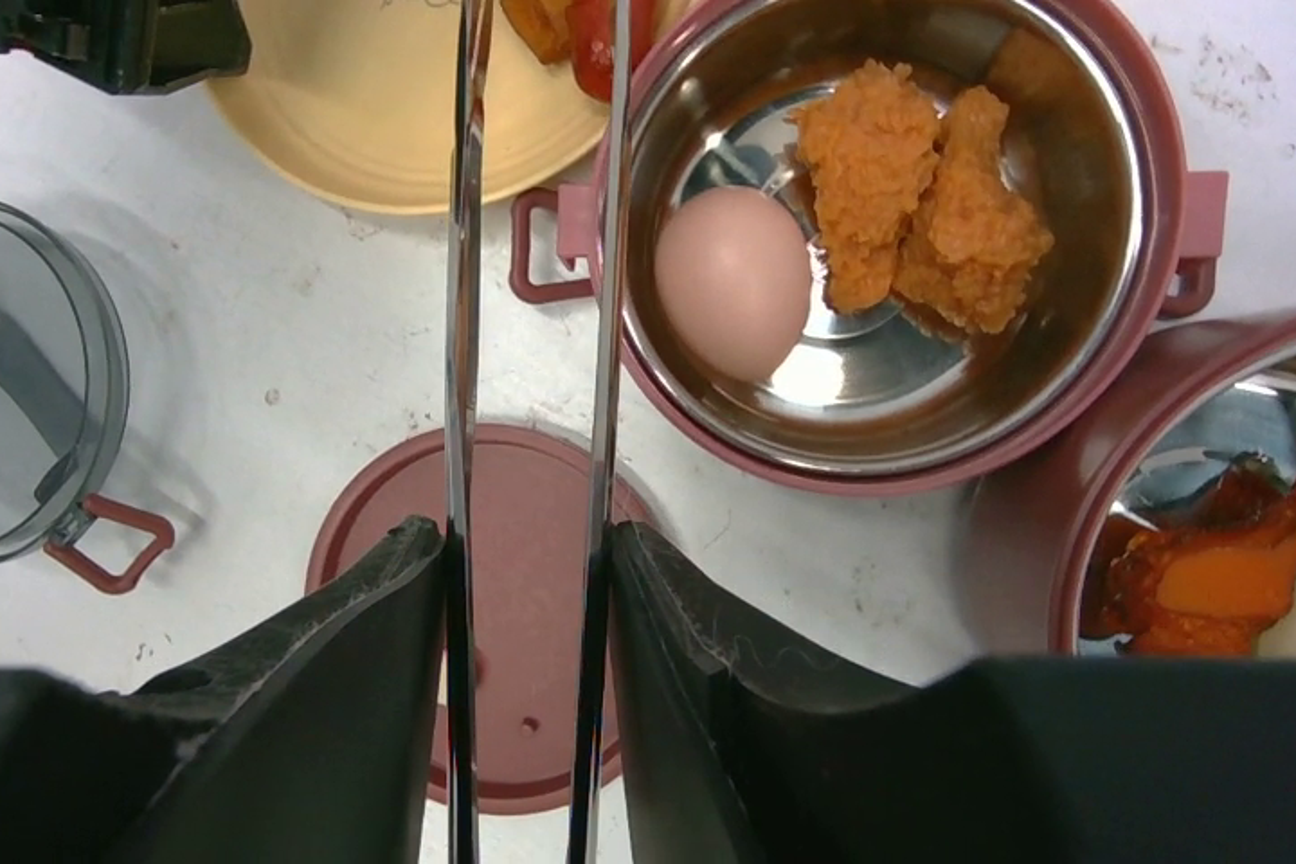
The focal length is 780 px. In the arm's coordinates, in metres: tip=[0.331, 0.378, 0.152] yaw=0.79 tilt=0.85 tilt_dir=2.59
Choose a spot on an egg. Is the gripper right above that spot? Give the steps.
Egg: pixel (733, 256)
Going straight down, the gripper lands at: (626, 463)
Error right in the picture ≈ 0.038 m
Error up in the picture ≈ 0.066 m
Picture right, in the arm's axes = (cos(yaw), sin(yaw)) = (cos(0.79), sin(0.79)) = (0.704, 0.710)
Picture up, in the arm's axes = (-sin(yaw), cos(yaw)) = (-0.710, 0.704)
Move = error right × picture right + error up × picture up = 0.038 × (0.704, 0.710) + 0.066 × (-0.710, 0.704) = (-0.020, 0.073) m
New position = tip + move = (0.331, 0.378) + (-0.020, 0.073) = (0.311, 0.451) m
Length of the move = √((-0.020)² + 0.073²) = 0.076 m
Lined up (within 0.02 m)? 0.076 ≥ 0.02, so no
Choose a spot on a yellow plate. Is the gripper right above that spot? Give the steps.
Yellow plate: pixel (341, 103)
Going straight down, the gripper lands at: (626, 463)
Error right in the picture ≈ -0.108 m
Error up in the picture ≈ 0.136 m
Picture right, in the arm's axes = (cos(yaw), sin(yaw)) = (cos(0.79), sin(0.79)) = (0.704, 0.710)
Picture up, in the arm's axes = (-sin(yaw), cos(yaw)) = (-0.710, 0.704)
Move = error right × picture right + error up × picture up = -0.108 × (0.704, 0.710) + 0.136 × (-0.710, 0.704) = (-0.173, 0.019) m
New position = tip + move = (0.331, 0.378) + (-0.173, 0.019) = (0.158, 0.397) m
Length of the move = √((-0.173)² + 0.019²) = 0.174 m
Lined up (within 0.02 m)? 0.174 ≥ 0.02, so no
